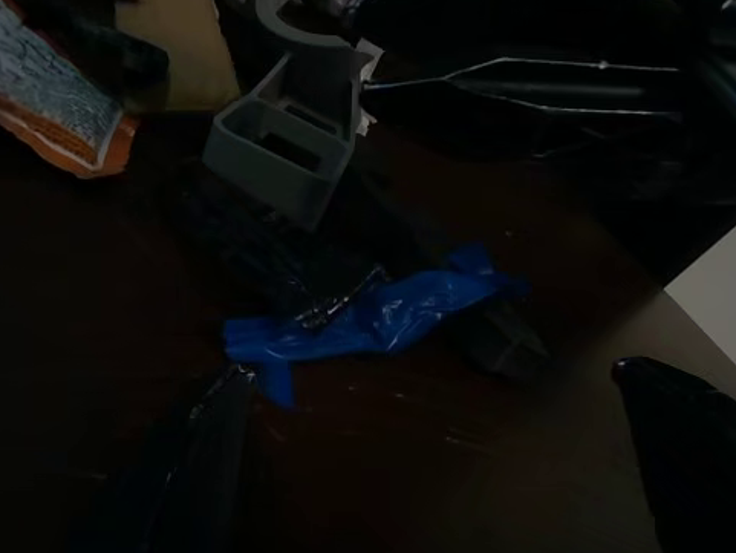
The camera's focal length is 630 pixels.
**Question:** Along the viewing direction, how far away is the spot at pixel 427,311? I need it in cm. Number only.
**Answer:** 22.9

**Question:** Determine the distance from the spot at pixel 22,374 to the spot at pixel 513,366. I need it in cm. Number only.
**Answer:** 18.6

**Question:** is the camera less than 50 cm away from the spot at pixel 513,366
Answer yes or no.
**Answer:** Yes.

